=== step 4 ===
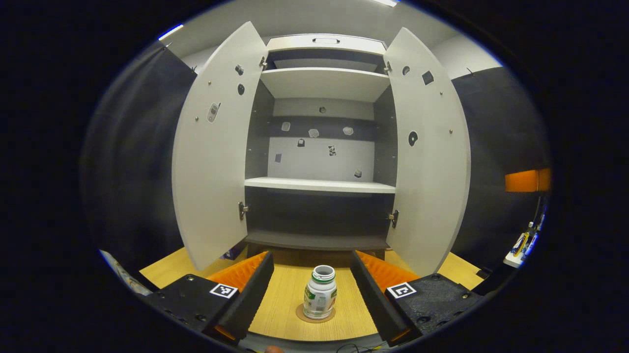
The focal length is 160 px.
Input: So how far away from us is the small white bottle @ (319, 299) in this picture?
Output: ~21.2 centimetres.
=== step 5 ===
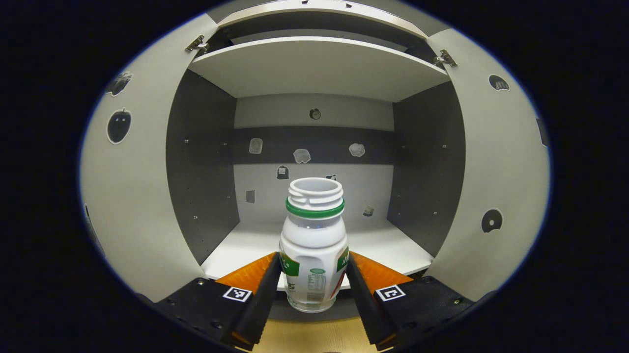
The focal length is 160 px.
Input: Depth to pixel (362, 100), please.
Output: ~41.6 centimetres.
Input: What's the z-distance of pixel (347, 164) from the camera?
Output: ~45.3 centimetres.
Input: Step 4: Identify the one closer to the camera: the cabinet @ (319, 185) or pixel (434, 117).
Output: Pixel (434, 117).
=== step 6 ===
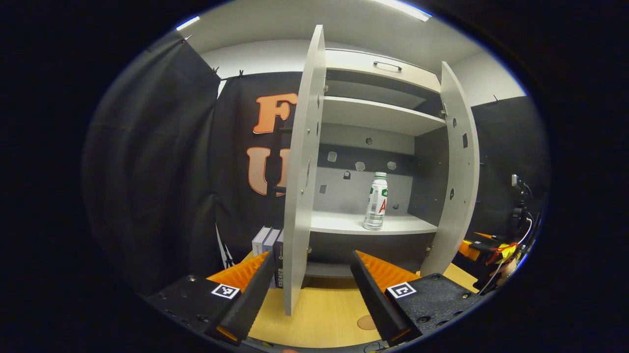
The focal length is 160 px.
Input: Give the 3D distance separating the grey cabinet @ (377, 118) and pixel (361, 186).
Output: ~35.4 centimetres.
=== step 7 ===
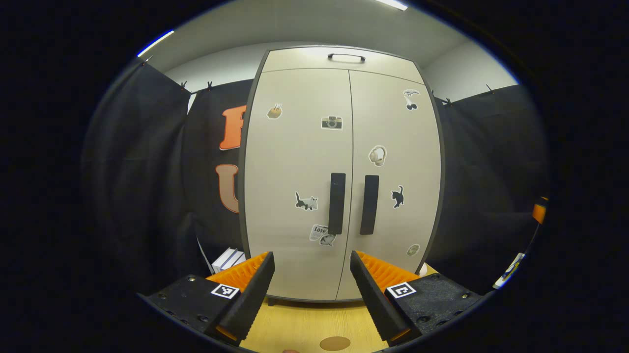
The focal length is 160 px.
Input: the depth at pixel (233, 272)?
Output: ~8.9 centimetres.
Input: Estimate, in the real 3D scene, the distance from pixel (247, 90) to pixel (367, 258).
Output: ~112.8 centimetres.
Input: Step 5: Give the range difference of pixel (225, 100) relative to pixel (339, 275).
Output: ~21.2 centimetres.
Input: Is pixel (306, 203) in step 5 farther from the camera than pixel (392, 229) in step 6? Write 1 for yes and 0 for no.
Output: 0
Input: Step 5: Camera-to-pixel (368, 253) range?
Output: ~31.1 centimetres.
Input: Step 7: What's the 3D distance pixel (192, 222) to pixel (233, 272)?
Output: ~99.9 centimetres.
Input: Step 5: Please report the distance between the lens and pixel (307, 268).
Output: ~9.3 centimetres.
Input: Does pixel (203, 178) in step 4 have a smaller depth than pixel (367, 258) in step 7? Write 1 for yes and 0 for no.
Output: 0
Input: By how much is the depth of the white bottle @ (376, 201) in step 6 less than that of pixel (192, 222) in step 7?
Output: 28.7 centimetres.
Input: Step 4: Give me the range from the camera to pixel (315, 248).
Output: ~42.8 centimetres.
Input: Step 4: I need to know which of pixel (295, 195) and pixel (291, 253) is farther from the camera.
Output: Pixel (295, 195).
